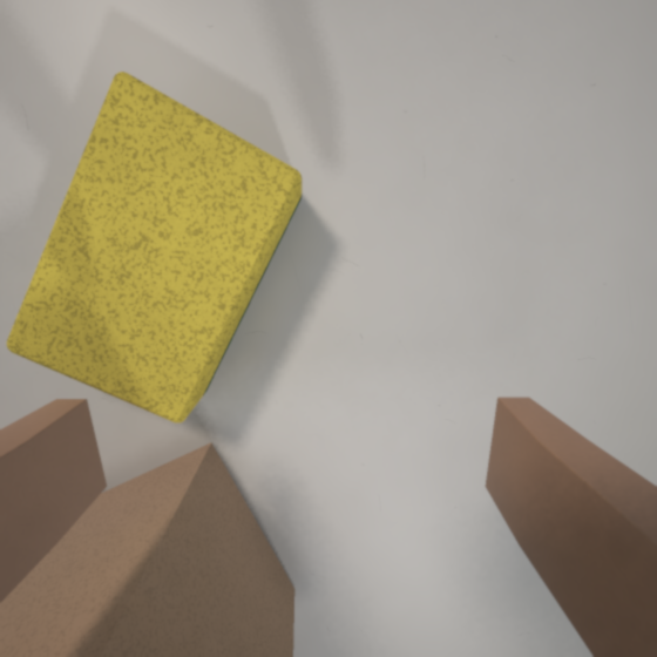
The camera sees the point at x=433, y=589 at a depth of 183 mm.
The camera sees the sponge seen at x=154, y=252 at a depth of 114 mm.
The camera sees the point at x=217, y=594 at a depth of 116 mm.
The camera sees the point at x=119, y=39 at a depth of 130 mm.
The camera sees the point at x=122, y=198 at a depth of 111 mm.
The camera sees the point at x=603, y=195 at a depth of 154 mm.
